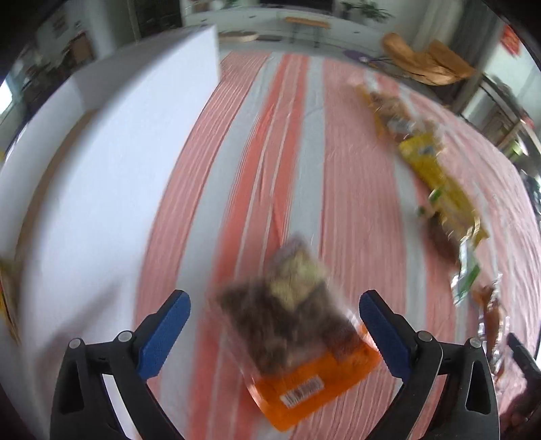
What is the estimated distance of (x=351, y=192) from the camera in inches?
7.20

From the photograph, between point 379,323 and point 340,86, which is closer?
point 379,323

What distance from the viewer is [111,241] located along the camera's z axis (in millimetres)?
104

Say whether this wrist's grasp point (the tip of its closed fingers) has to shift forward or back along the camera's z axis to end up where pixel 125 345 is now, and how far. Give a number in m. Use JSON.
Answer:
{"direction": "back", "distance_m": 0.076}

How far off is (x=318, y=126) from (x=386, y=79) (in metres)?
0.278

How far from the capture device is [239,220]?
0.545 ft

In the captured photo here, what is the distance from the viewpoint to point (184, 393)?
0.111m

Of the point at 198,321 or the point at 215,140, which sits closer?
the point at 198,321

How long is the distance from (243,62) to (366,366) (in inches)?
17.82

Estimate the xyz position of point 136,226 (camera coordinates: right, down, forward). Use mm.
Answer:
(-105, -4, 135)

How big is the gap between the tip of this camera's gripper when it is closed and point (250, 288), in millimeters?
21

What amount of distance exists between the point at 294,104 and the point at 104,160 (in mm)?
228

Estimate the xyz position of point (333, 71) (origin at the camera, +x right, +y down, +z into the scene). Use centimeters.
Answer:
(10.8, -29.3, 28.7)

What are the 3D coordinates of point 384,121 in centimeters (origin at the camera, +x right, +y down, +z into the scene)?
(14.6, -14.5, 21.7)

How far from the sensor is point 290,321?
0.430 feet

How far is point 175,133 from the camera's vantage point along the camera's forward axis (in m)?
0.171

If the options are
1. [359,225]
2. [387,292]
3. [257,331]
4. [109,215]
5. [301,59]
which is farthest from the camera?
[301,59]

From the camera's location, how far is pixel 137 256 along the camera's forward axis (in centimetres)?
13.9

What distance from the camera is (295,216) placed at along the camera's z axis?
0.170 metres

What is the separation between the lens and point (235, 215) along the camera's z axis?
0.168 metres

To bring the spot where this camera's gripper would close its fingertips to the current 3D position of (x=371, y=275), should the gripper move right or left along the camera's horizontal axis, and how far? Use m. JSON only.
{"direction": "right", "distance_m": 0.080}

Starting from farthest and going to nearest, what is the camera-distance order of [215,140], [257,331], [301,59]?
[301,59], [215,140], [257,331]

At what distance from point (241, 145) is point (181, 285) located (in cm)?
14.4

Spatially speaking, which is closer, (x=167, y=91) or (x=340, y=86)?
(x=167, y=91)

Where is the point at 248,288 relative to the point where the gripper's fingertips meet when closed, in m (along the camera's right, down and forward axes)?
(-0.018, 0.005, 0.011)

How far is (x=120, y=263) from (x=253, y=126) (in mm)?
189

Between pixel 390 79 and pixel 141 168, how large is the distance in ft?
1.557
